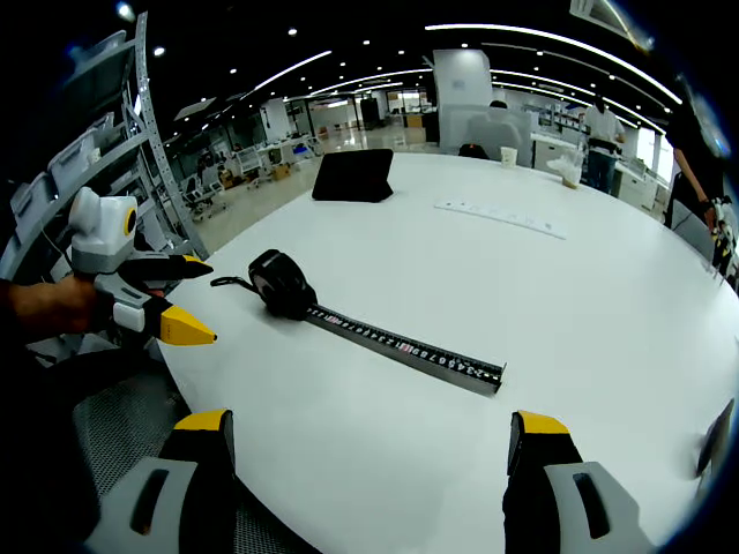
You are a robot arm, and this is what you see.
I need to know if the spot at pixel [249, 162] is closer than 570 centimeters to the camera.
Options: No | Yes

Yes

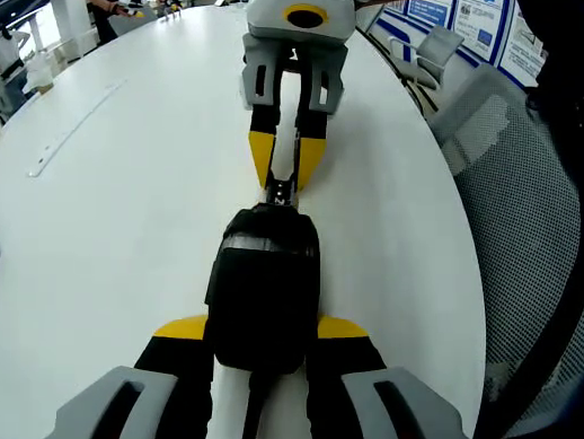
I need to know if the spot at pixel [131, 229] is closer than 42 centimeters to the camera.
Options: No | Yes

Yes

